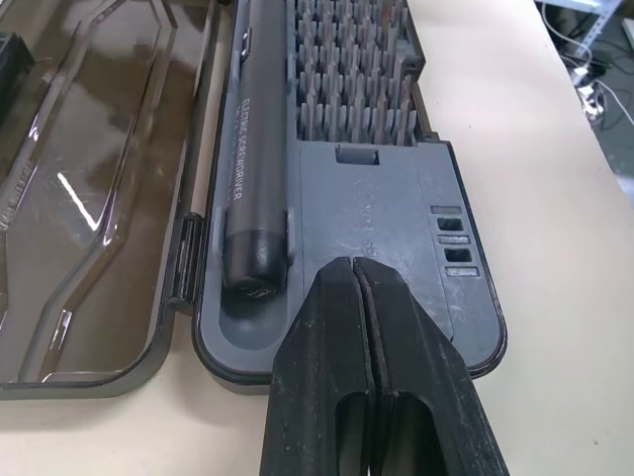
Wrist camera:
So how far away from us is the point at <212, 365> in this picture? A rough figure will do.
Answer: Measured from the camera, the point at <212, 365> is 4 in away.
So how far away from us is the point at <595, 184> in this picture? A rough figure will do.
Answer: Measured from the camera, the point at <595, 184> is 7 in away.
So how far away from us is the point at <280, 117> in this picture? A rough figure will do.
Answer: Measured from the camera, the point at <280, 117> is 5 in away.
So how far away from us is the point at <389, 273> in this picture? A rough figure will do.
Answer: Measured from the camera, the point at <389, 273> is 3 in away.
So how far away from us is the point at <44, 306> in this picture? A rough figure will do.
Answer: Measured from the camera, the point at <44, 306> is 4 in away.
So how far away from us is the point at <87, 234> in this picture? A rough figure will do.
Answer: Measured from the camera, the point at <87, 234> is 5 in away.
